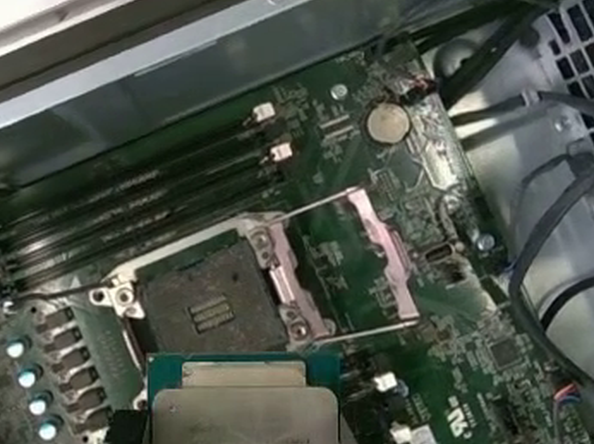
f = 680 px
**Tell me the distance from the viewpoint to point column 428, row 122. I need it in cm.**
34.0 centimetres.

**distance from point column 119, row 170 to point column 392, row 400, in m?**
0.165 metres.

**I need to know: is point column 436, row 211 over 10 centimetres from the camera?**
Yes.

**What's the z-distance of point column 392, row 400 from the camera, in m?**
0.319 metres.

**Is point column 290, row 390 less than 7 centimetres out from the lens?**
No.

